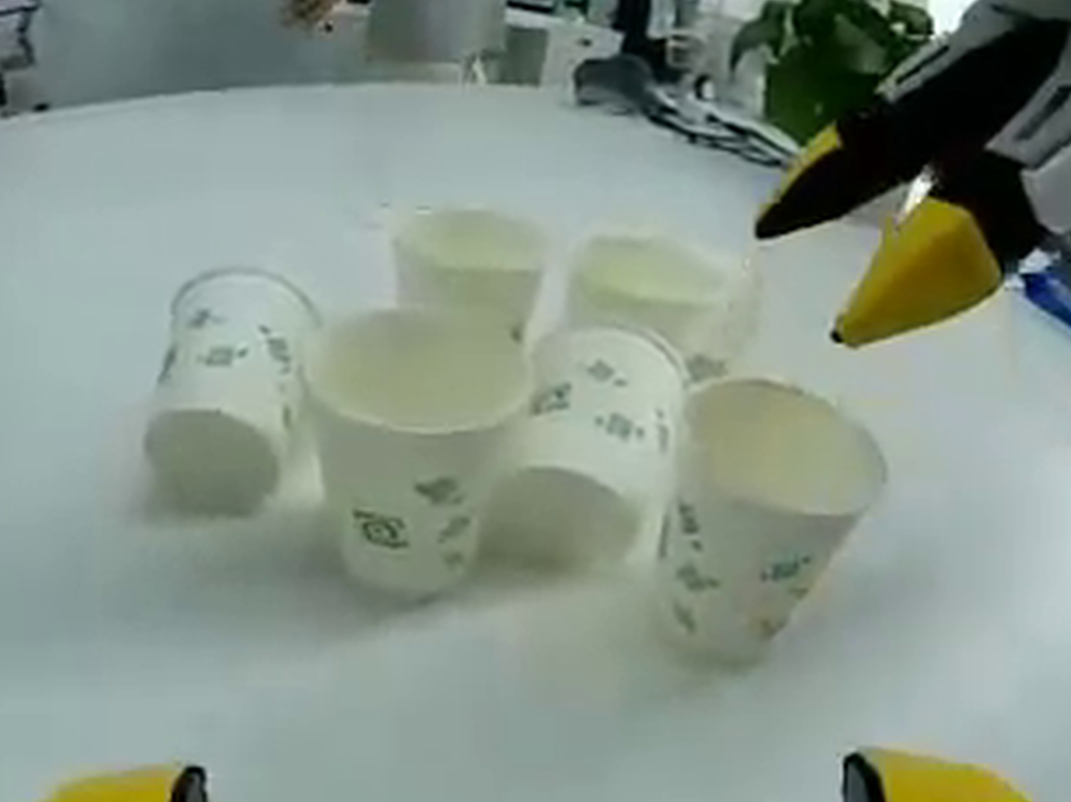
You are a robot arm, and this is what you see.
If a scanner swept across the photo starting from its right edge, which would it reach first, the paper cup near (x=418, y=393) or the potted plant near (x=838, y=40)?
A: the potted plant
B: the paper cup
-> A
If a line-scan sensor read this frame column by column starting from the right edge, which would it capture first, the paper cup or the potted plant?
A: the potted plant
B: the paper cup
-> A
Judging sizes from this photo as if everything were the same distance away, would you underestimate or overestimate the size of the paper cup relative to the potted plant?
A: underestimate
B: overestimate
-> B
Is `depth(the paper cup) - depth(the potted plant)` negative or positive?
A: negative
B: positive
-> A
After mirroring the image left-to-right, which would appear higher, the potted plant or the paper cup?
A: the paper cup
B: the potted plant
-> B
